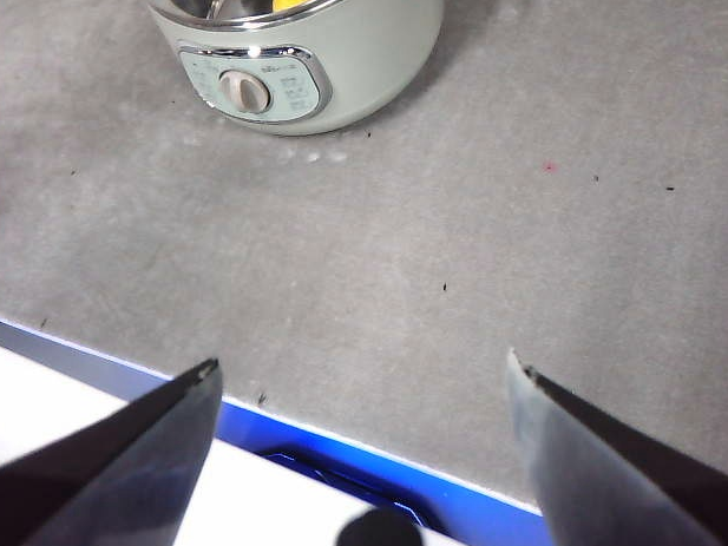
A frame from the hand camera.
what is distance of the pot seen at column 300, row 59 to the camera The pot seen at column 300, row 59 lies at roughly 38.9 centimetres from the camera.
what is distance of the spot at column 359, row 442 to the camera The spot at column 359, row 442 lies at roughly 37.1 centimetres from the camera.
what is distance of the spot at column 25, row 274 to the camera The spot at column 25, row 274 lies at roughly 48.5 centimetres from the camera.
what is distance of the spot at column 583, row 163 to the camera The spot at column 583, row 163 lies at roughly 42.3 centimetres from the camera.
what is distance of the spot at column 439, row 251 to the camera The spot at column 439, row 251 lies at roughly 41.7 centimetres from the camera.
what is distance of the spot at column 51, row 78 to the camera The spot at column 51, row 78 lies at roughly 58.7 centimetres from the camera.
